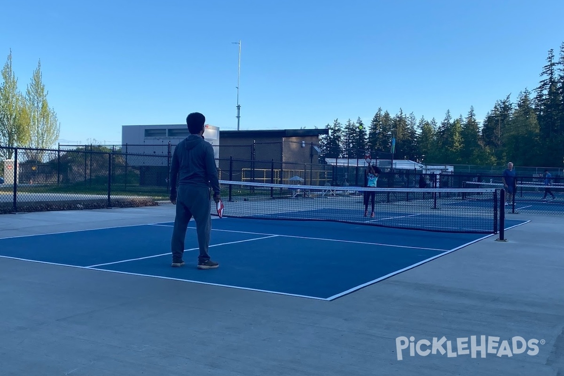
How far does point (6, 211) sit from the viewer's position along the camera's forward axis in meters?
15.5

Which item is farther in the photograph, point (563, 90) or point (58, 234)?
point (563, 90)

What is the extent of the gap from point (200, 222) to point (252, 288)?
1468 mm

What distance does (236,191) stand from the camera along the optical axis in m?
28.8

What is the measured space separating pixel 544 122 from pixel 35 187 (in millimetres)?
63467

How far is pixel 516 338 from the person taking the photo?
15.7 ft

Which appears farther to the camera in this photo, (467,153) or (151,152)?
(467,153)

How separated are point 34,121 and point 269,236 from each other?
33.4 metres

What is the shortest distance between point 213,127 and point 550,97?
175 feet

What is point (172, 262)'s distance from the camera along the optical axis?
7793 mm

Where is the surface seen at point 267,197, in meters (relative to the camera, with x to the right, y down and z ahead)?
(-0.71, 0.44, 26.56)

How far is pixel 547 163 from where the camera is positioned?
64.5 meters

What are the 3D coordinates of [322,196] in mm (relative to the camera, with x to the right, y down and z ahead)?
(2201, 451, 30141)

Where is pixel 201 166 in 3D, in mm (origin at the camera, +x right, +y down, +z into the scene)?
(-1112, -303, 7637)

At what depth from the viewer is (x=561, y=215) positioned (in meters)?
19.4

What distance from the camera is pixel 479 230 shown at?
43.4ft

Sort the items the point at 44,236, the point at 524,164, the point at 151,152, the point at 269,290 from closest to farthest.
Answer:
the point at 269,290, the point at 44,236, the point at 151,152, the point at 524,164

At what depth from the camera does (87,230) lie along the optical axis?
39.5 feet

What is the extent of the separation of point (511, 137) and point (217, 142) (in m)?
47.4

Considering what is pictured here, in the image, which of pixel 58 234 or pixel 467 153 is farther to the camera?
pixel 467 153

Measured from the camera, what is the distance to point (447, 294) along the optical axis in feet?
21.1

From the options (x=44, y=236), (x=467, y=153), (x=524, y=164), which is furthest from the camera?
(x=467, y=153)

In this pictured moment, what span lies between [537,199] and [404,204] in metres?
9.64
